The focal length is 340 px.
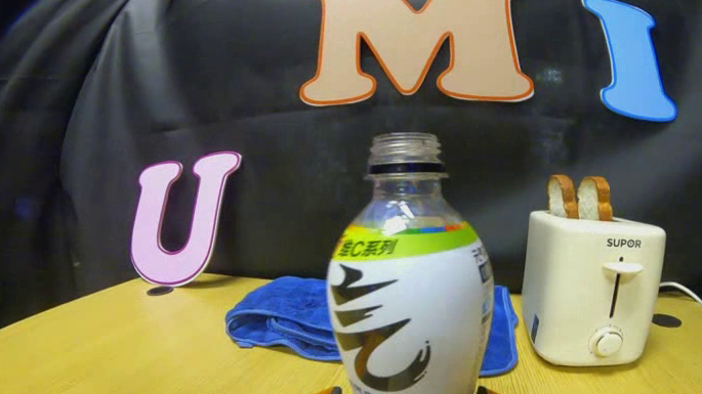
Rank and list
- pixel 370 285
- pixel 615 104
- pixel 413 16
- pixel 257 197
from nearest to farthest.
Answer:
1. pixel 370 285
2. pixel 615 104
3. pixel 413 16
4. pixel 257 197

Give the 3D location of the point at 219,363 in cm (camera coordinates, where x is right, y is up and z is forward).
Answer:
(-14.4, -18.1, 27.1)

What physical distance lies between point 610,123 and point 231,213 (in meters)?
0.69

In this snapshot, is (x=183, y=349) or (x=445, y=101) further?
(x=445, y=101)

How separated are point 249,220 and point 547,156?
1.715 feet

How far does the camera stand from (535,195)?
43.5cm

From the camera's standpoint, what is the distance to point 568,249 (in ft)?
0.74

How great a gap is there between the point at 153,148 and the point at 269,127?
0.30m

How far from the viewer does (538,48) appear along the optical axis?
1.364 ft

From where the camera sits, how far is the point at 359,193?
20.25 inches

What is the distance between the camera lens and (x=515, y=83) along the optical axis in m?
0.43

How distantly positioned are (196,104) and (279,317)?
51.1 centimetres

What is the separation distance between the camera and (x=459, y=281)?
0.09m

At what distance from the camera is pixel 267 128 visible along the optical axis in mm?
560

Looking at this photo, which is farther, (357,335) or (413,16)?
(413,16)

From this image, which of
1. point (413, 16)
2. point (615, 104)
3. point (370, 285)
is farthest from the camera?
point (413, 16)

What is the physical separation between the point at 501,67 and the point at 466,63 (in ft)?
0.18

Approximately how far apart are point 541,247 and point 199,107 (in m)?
0.65

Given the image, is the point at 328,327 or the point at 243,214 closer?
the point at 328,327

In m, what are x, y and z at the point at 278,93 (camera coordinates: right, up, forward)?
(-0.136, 0.213, 0.550)

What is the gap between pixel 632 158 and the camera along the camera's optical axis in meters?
0.37

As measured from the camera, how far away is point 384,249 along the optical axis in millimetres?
91

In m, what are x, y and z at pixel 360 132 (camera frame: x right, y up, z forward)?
(0.012, 0.117, 0.507)
